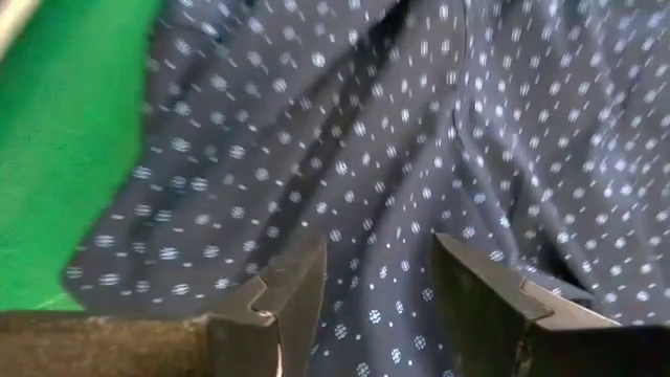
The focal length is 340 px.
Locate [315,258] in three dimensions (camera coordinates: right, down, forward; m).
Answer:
(-0.006, 0.017, 0.086)

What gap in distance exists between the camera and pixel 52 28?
0.534ft

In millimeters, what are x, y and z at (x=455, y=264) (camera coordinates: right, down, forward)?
(29, 18, 83)

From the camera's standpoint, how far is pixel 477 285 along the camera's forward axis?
7.3 centimetres

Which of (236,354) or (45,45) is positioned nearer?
(236,354)

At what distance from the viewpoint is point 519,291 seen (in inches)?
2.64

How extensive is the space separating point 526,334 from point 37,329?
2.66 inches

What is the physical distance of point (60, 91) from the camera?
0.535 ft

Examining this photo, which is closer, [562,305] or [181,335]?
[181,335]

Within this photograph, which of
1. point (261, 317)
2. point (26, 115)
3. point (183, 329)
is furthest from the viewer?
point (26, 115)

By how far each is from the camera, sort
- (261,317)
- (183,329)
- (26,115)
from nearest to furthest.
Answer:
(183,329) < (261,317) < (26,115)

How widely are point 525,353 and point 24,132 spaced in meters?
0.206

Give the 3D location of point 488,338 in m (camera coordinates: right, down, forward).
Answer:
(0.031, 0.030, 0.069)

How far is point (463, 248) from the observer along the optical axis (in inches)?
3.60

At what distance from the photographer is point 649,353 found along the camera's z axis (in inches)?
1.41

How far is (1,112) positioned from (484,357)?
20.9 cm

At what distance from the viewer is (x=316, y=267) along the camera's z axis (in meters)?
0.086

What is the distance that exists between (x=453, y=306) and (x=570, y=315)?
3.0 centimetres

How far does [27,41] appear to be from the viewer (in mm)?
153

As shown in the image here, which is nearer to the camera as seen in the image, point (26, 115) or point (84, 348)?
point (84, 348)

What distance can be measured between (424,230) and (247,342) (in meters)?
0.150

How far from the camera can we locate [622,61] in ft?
0.734
